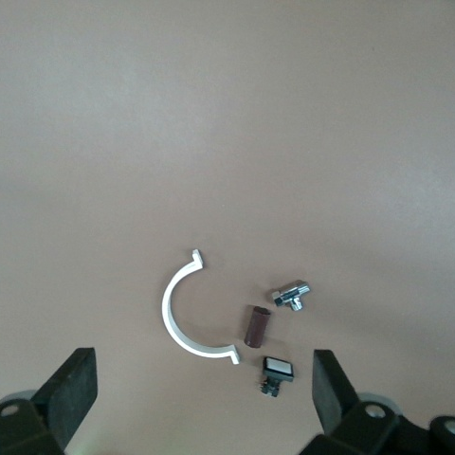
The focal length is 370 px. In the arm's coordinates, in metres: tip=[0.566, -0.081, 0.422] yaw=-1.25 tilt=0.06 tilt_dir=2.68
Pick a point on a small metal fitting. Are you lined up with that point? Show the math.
Small metal fitting: pixel (288, 294)
Going straight down, the gripper lands at: (232, 235)
Error right in the image ≈ 0.087 m
Error up in the image ≈ -0.094 m
Image right, in the arm's axes = (cos(yaw), sin(yaw)) = (cos(-1.25), sin(-1.25)) = (0.315, -0.949)
Image up, in the arm's axes = (-sin(yaw), cos(yaw)) = (0.949, 0.315)
Move = error right × image right + error up × image up = 0.087 × (0.315, -0.949) + (-0.094) × (0.949, 0.315) = (-0.062, -0.112) m
Goal = tip + move = (0.566, -0.081) + (-0.062, -0.112) = (0.504, -0.193) m
Length of the move = √((-0.062)² + (-0.112)²) = 0.128 m
Lined up (within 0.02 m)? 0.128 ≥ 0.02, so no
